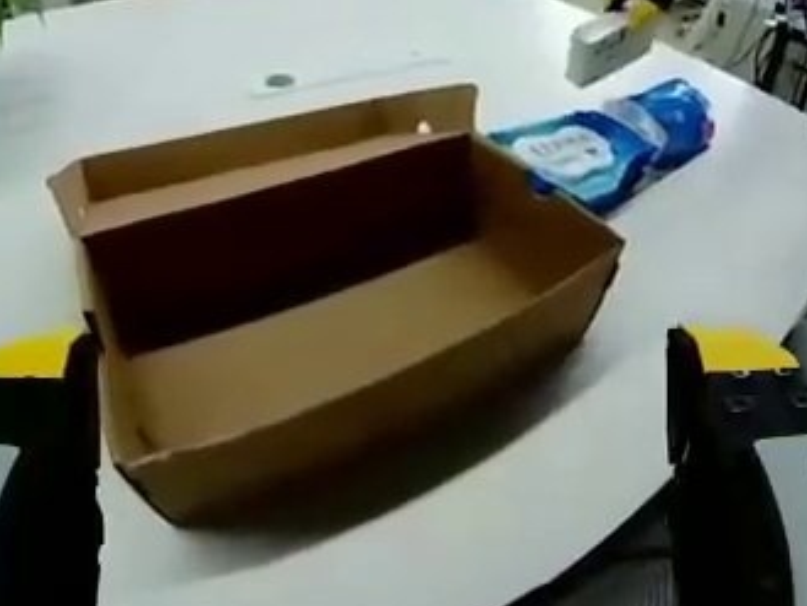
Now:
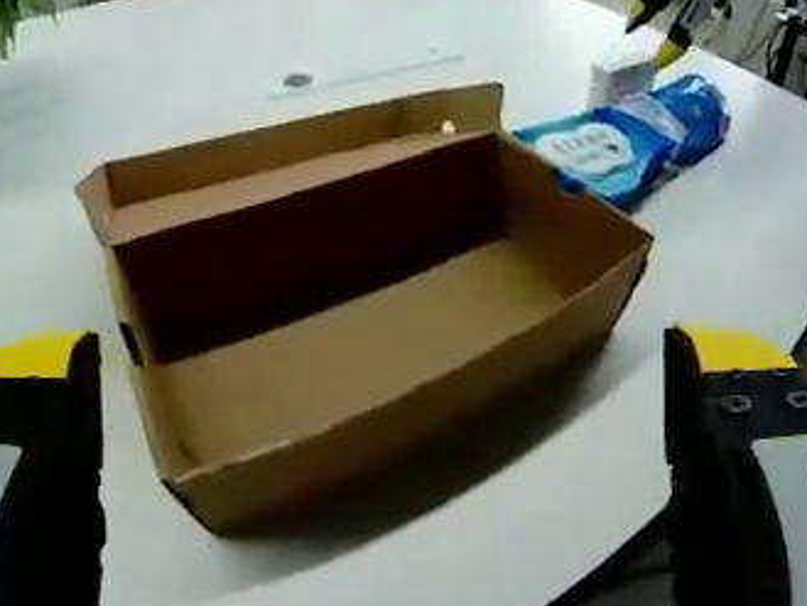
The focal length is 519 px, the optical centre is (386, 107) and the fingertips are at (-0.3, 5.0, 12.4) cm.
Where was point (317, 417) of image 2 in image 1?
[278, 408]
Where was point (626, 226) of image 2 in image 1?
[597, 229]
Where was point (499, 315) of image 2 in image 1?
[464, 313]
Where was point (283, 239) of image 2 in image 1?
[253, 234]
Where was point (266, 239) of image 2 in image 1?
[236, 234]
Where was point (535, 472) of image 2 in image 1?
[503, 471]
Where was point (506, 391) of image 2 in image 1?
[471, 388]
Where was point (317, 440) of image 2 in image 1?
[277, 429]
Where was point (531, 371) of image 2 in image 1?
[495, 370]
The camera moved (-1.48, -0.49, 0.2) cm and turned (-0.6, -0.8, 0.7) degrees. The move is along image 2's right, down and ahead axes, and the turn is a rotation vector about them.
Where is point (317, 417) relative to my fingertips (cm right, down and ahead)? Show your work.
Match in image 1: (278, 408)
Lens distortion: too large to triangulate
Depth by eye ≈ 26.3 cm
Right of the camera ≈ -4.0 cm
Down from the camera ≈ 18.2 cm
From the fingertips = (right, down, depth) − fingertips = (-4.0, 18.2, 26.3) − (-0.3, 5.0, 12.4) = (-3.7, 13.2, 13.9) cm
Between the fingers? no
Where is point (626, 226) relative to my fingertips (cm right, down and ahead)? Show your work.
Match in image 1: (597, 229)
Lens distortion: too large to triangulate
Depth by eye ≈ 29.2 cm
Right of the camera ≈ 14.9 cm
Down from the camera ≈ 7.4 cm
From the fingertips = (right, down, depth) − fingertips = (14.9, 7.4, 29.2) − (-0.3, 5.0, 12.4) = (15.2, 2.4, 16.8) cm
Between the fingers? no
